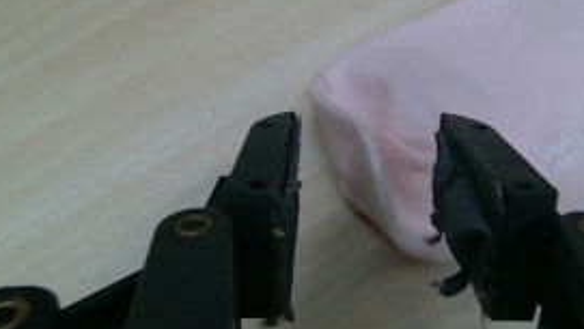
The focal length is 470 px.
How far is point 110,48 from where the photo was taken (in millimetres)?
156

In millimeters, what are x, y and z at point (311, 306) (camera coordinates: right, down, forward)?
(5, 37, 124)

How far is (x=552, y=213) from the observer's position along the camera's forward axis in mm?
70

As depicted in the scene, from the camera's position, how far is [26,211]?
0.140 m

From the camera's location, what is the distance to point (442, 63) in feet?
0.460

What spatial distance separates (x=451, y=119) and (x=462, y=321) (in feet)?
0.181

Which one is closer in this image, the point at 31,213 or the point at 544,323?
the point at 544,323

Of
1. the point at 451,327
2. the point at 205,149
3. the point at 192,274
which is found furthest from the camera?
the point at 205,149

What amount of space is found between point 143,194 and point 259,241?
7.3cm

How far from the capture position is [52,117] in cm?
14.9

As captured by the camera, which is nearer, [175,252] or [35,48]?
[175,252]

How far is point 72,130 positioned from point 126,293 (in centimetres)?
9.2

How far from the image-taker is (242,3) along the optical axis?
0.158 metres

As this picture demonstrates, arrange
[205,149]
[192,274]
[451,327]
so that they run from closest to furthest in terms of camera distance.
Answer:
[192,274] < [451,327] < [205,149]

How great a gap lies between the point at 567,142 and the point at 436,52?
0.154 ft

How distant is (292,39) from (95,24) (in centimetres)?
6.7

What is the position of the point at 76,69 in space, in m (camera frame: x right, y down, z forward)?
(-0.069, -0.031, 0.154)

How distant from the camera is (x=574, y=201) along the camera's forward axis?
0.126 metres

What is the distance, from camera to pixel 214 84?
148 mm

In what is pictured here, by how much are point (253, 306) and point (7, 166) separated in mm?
104

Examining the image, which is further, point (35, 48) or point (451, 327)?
point (35, 48)

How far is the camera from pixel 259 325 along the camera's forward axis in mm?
124

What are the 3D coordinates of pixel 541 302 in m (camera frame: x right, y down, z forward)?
(0.040, 0.022, 0.074)
